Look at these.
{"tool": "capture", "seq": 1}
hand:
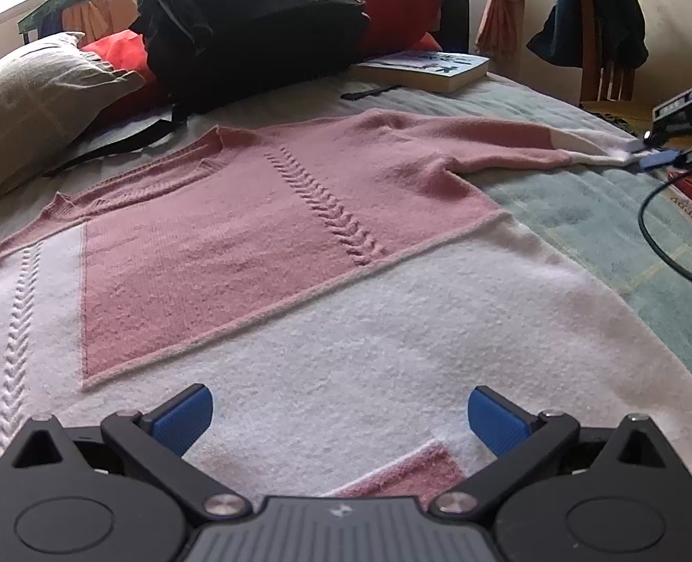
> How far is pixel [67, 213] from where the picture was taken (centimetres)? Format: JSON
{"estimate_cm": 31.4}
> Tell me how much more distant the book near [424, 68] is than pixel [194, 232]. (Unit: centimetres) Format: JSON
{"estimate_cm": 33.8}
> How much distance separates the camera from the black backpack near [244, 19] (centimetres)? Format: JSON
{"estimate_cm": 43.9}
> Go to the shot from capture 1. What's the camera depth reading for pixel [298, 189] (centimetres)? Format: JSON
{"estimate_cm": 29.4}
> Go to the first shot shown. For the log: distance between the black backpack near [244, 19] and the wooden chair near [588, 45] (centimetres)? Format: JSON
{"estimate_cm": 102.2}
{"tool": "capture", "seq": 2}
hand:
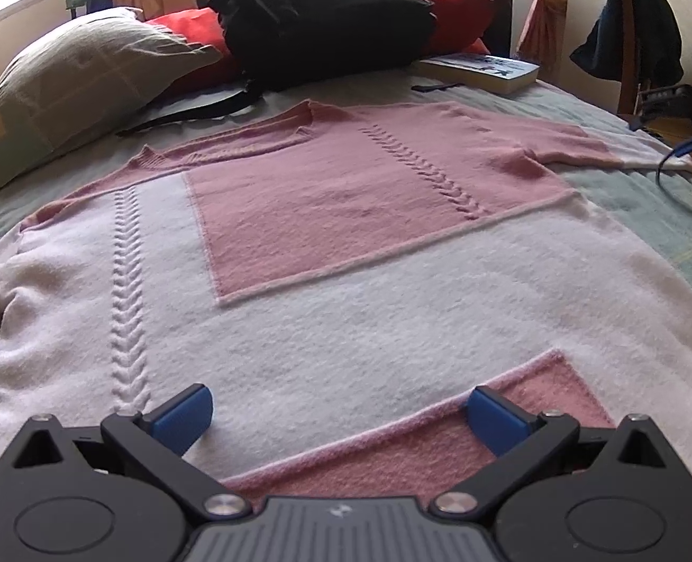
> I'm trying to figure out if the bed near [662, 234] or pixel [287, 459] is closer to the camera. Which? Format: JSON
{"estimate": "pixel [287, 459]"}
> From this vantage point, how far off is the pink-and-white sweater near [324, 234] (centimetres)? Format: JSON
{"estimate_cm": 24.3}
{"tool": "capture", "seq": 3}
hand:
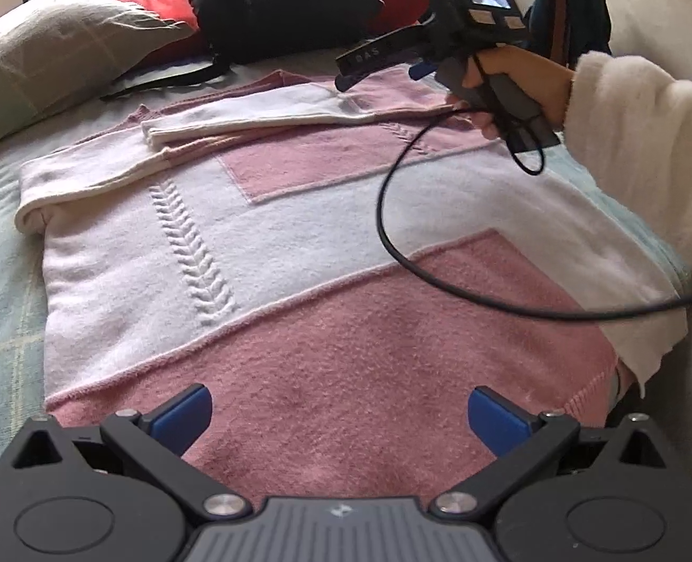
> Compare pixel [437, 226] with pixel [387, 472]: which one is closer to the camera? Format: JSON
{"estimate": "pixel [387, 472]"}
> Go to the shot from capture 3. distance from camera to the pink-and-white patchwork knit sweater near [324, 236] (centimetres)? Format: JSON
{"estimate_cm": 24.7}
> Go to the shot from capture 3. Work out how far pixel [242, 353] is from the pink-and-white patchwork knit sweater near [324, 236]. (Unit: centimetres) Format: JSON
{"estimate_cm": 9.9}
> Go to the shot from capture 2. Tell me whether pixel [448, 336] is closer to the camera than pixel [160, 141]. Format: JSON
{"estimate": true}
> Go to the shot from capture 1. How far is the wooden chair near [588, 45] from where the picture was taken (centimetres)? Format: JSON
{"estimate_cm": 85.7}
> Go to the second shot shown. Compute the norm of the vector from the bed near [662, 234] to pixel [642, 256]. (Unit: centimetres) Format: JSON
{"estimate_cm": 9.7}
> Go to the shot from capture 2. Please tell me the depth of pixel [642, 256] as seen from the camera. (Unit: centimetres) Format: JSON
{"estimate_cm": 21.6}
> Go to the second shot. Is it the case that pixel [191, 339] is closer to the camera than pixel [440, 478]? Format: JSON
{"estimate": false}
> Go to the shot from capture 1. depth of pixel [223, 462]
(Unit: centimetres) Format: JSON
{"estimate_cm": 13.8}
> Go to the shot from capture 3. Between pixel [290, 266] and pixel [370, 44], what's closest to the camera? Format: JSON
{"estimate": "pixel [290, 266]"}
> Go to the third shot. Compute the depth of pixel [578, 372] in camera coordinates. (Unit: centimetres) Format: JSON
{"estimate_cm": 19.7}
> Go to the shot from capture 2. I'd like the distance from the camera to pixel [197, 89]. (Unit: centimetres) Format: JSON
{"estimate_cm": 58.0}
